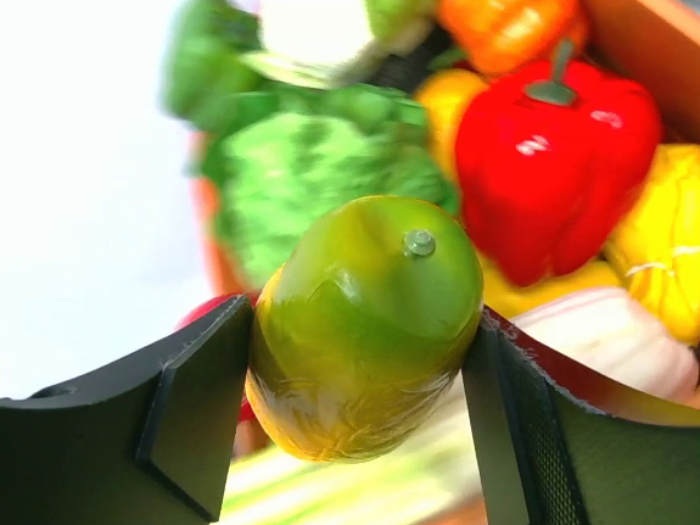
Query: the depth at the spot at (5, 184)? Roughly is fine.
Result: 44 cm
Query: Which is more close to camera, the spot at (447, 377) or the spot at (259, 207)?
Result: the spot at (447, 377)
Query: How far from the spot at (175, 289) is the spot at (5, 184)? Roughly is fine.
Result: 21 cm
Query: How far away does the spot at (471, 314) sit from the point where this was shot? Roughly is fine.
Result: 12 cm
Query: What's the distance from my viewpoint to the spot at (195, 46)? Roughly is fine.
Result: 32 cm
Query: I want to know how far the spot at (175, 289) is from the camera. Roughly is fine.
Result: 60 cm
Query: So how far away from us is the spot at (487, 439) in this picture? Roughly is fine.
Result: 12 cm
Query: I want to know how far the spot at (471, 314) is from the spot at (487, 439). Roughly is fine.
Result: 3 cm
